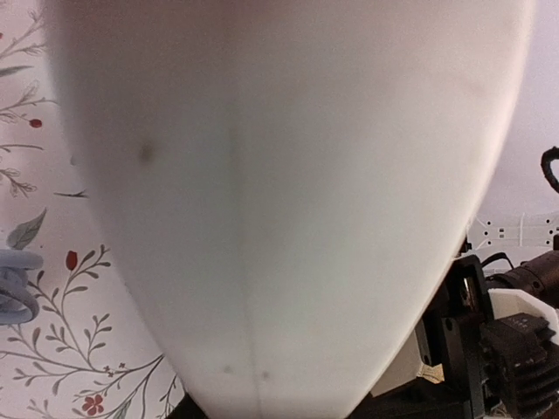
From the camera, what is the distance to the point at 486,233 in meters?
0.444

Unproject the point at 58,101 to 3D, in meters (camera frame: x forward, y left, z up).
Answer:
(0.142, 0.135, 0.064)

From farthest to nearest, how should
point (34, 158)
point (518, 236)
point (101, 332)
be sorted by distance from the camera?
point (518, 236) → point (101, 332) → point (34, 158)

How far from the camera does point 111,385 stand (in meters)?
0.149

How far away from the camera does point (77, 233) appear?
0.150 meters

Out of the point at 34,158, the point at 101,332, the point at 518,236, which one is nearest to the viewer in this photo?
the point at 34,158

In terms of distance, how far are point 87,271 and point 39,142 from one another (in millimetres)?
82

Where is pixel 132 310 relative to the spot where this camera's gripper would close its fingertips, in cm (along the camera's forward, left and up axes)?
(7.9, 9.5, -1.6)

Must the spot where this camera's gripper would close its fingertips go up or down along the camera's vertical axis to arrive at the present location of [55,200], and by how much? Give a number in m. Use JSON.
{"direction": "up", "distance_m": 0.056}

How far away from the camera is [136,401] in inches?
6.28

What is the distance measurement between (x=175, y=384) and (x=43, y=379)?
0.097 meters

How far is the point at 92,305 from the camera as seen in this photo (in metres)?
0.151

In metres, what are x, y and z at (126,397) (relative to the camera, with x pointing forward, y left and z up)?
(0.155, 0.102, -0.130)

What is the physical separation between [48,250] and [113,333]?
0.219ft

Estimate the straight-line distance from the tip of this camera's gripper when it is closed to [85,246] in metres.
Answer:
0.133

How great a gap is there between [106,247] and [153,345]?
75 millimetres

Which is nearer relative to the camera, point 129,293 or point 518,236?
point 129,293

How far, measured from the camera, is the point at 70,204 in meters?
0.148

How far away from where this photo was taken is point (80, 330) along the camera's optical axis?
0.142 m

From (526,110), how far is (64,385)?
0.846m

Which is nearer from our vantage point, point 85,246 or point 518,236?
point 85,246

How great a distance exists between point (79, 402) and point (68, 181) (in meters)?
0.139

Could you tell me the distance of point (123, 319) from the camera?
0.543 ft

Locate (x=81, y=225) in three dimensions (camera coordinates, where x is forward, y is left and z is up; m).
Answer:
(0.152, 0.117, -0.012)

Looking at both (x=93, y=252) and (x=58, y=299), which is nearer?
(x=58, y=299)

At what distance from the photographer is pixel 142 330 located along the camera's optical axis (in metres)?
0.174

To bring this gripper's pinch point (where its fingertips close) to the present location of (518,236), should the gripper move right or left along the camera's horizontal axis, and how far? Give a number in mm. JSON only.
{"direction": "right", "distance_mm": 420}
